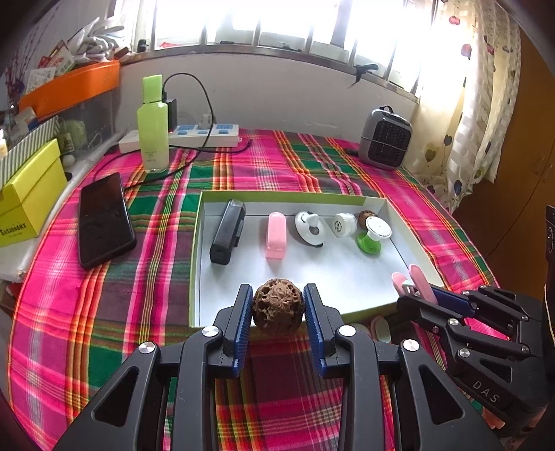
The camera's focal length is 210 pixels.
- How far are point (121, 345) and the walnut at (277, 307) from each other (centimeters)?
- 14.0 cm.
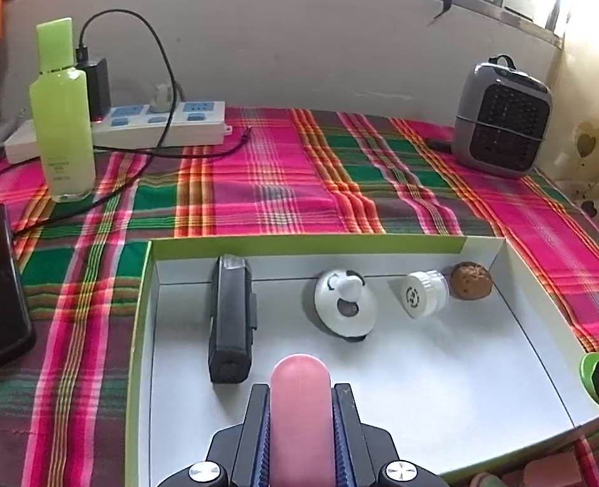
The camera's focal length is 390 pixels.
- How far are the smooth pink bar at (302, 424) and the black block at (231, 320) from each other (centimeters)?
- 9.1 cm.
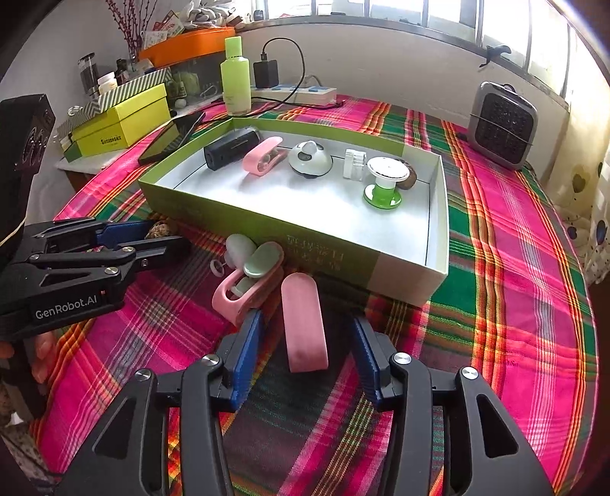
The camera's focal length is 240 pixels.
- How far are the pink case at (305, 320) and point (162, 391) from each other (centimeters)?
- 6.8 cm.
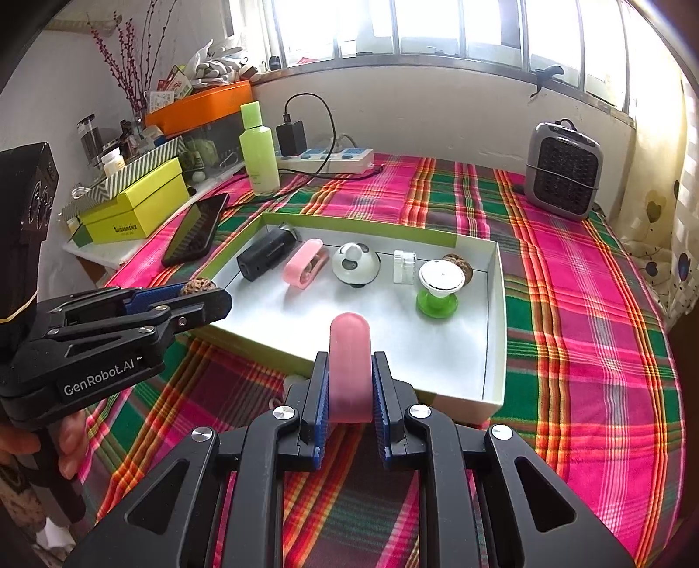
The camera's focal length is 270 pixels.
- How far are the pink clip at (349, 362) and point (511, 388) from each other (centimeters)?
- 12.5 cm.
